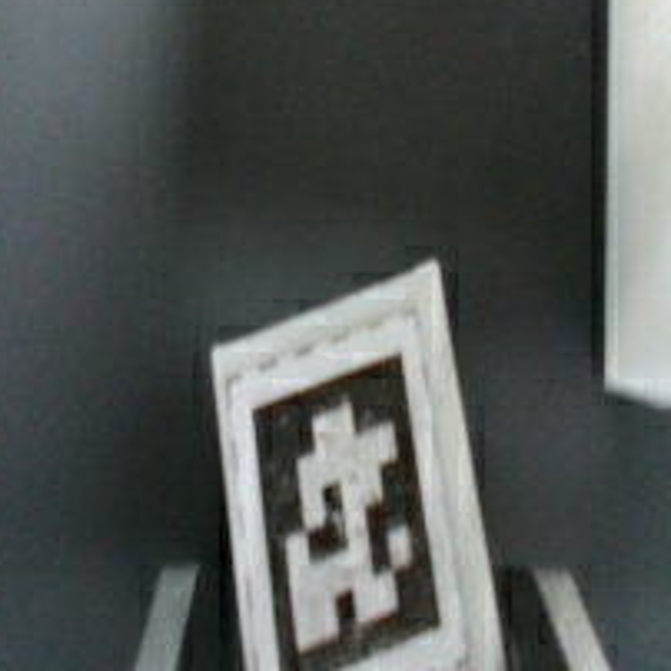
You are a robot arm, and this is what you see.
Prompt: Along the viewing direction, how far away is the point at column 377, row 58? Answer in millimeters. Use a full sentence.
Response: The point at column 377, row 58 is at a depth of 111 mm.

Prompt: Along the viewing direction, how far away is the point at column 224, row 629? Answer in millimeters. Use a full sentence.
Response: The point at column 224, row 629 is at a depth of 95 mm.

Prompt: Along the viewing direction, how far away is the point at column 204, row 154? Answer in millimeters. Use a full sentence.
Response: The point at column 204, row 154 is at a depth of 104 mm.

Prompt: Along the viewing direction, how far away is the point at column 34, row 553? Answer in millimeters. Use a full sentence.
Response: The point at column 34, row 553 is at a depth of 93 mm.

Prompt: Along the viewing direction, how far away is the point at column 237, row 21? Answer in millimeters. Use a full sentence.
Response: The point at column 237, row 21 is at a depth of 107 mm.

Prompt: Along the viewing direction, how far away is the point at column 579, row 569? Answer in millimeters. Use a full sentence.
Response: The point at column 579, row 569 is at a depth of 106 mm.

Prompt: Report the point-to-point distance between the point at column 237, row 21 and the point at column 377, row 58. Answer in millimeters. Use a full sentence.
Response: Measured in 3D, the distance from the point at column 237, row 21 to the point at column 377, row 58 is 29 mm.

